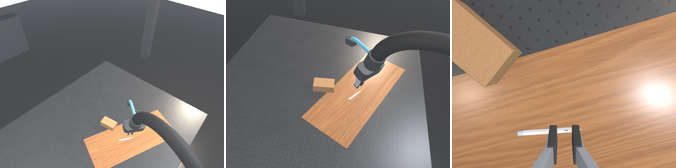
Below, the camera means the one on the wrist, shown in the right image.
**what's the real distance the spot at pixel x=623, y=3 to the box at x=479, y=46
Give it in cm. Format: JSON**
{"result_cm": 17.3}

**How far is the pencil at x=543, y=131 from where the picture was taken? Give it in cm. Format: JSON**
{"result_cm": 20.6}

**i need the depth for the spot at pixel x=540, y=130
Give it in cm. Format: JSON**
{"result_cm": 20.7}

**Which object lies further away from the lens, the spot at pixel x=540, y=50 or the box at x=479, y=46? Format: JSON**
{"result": "spot at pixel x=540, y=50"}

